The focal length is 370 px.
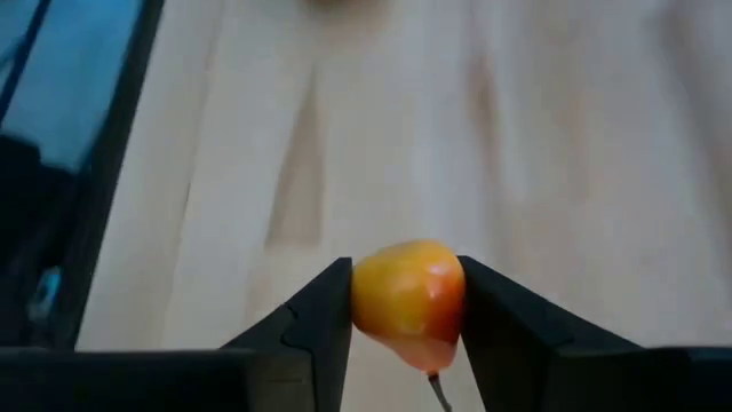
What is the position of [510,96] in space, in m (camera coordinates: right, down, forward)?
(0.073, -0.059, 0.198)

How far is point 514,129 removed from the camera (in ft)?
0.627

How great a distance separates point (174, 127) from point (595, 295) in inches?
9.73

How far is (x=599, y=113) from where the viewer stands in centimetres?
18.6

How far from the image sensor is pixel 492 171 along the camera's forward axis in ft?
0.610

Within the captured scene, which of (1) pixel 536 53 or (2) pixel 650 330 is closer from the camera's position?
(2) pixel 650 330

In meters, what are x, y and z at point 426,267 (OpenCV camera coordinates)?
(0.012, 0.014, 0.086)

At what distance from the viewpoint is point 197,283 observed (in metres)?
0.192

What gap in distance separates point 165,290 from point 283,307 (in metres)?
0.154

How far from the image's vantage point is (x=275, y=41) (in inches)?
9.45

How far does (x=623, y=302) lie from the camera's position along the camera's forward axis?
156 mm

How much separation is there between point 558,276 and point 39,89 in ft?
1.159

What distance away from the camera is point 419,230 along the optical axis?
182mm

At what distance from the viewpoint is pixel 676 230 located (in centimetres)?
16.2

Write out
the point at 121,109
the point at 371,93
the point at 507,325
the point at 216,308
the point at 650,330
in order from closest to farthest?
the point at 507,325 → the point at 650,330 → the point at 216,308 → the point at 371,93 → the point at 121,109

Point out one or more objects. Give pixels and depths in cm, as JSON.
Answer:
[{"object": "small orange fruit", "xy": [408, 300], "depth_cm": 8.3}]

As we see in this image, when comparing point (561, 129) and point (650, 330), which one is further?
point (561, 129)

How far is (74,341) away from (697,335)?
0.954 feet
